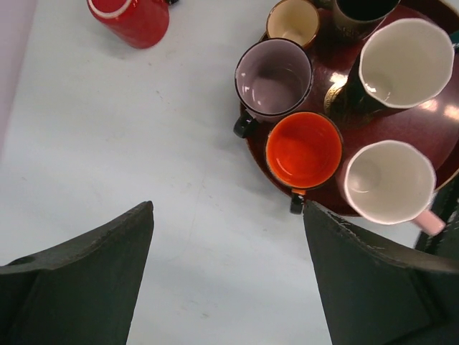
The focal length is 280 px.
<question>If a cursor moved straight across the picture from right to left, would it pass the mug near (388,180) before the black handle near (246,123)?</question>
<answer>yes</answer>
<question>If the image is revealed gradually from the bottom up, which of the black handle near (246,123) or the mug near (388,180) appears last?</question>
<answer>the black handle</answer>
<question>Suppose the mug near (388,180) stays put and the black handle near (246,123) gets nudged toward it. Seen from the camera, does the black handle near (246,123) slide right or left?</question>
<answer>right</answer>
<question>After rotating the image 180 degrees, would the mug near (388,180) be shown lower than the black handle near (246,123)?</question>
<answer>no</answer>
